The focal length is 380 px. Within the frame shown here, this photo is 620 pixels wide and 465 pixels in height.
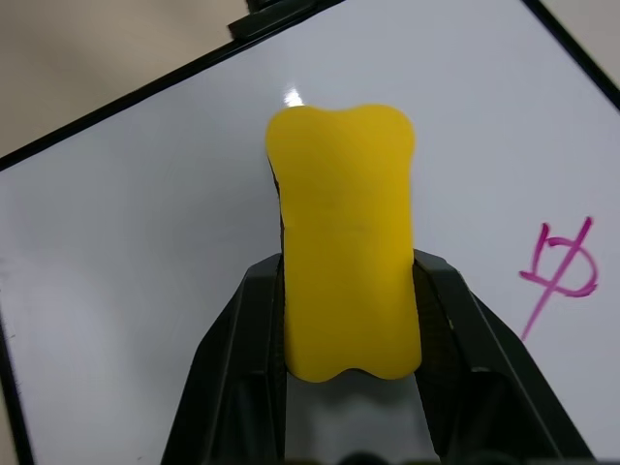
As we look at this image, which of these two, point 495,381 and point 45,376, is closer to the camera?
point 495,381

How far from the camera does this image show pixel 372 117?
0.322 feet

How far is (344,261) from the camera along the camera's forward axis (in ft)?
0.286

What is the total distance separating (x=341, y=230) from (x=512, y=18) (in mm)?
97

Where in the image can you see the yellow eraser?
(344, 242)

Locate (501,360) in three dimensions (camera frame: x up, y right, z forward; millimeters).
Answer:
(-22, 33, 64)

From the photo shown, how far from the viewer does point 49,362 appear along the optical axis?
100mm

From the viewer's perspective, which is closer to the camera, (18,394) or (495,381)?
(495,381)

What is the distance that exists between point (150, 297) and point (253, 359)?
5.1cm

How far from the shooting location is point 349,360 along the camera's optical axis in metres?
0.082

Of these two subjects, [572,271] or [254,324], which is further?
[572,271]

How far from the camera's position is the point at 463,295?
0.074m

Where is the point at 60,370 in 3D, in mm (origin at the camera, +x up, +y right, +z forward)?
(-36, -64, 99)

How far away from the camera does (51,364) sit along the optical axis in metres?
0.100

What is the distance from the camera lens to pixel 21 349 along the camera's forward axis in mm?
102

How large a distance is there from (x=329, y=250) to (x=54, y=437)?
84 mm

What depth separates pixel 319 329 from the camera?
0.274 ft

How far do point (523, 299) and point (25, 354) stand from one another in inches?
5.34
